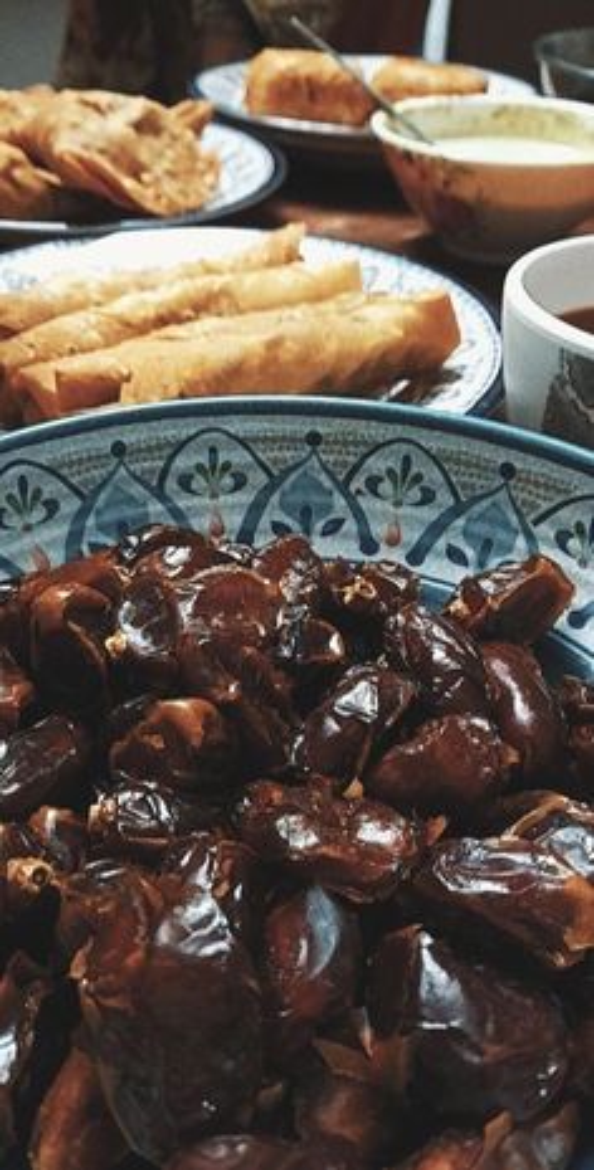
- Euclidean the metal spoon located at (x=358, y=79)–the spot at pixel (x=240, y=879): 0.527 m
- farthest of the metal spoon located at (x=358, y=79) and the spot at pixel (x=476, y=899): the metal spoon located at (x=358, y=79)
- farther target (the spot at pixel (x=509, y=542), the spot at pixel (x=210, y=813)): the spot at pixel (x=509, y=542)
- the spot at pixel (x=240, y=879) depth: 0.502 m
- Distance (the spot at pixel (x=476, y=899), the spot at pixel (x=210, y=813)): 0.074 m
